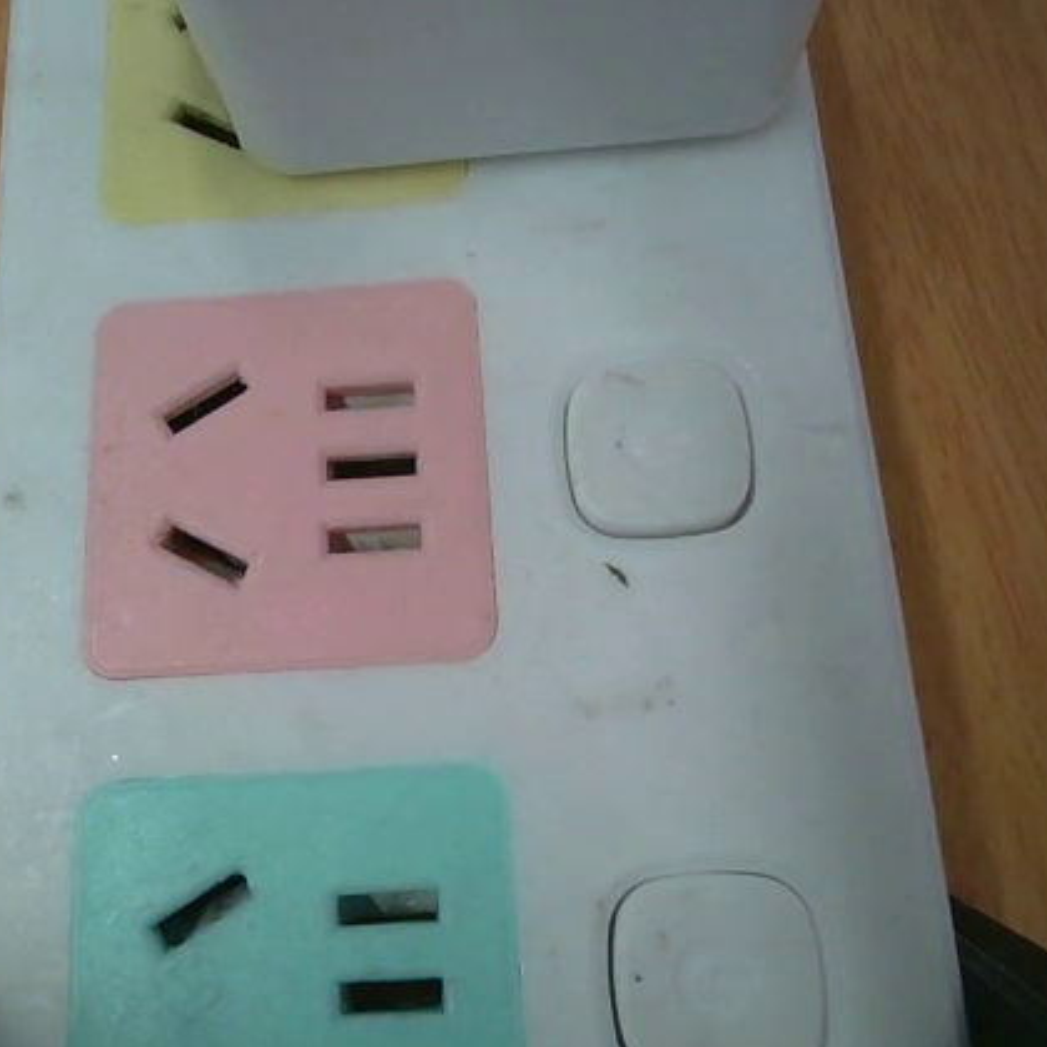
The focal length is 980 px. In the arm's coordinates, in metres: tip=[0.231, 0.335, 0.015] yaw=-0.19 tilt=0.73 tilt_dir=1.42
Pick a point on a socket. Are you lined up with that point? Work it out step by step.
Socket: pixel (300, 1020)
Going straight down, the gripper lands at: (445, 936)
Error right in the image ≈ -0.009 m
Error up in the image ≈ -0.004 m
Image right, in the arm's axes = (cos(yaw), sin(yaw)) = (cos(-0.19), sin(-0.19)) = (0.982, -0.189)
Image up, in the arm's axes = (-sin(yaw), cos(yaw)) = (0.189, 0.982)
Move = error right × image right + error up × image up = -0.009 × (0.982, -0.189) + (-0.004) × (0.189, 0.982) = (-0.010, -0.002) m
New position = tip + move = (0.231, 0.335) + (-0.010, -0.002) = (0.221, 0.333) m
Distance to move = √((-0.010)² + (-0.002)²) = 0.010 m
Lined up (within 0.02 m)? 0.010 < 0.02, so yes
